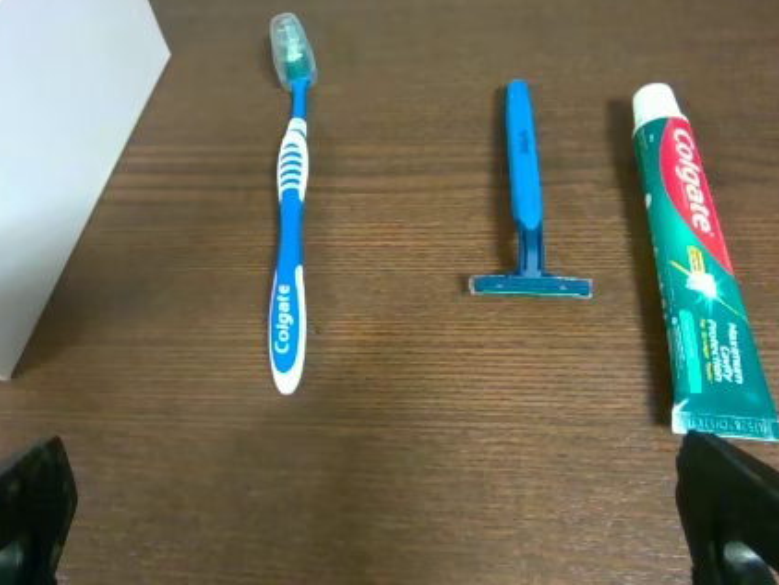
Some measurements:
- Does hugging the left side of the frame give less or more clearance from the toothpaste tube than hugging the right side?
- more
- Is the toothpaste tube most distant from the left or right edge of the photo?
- left
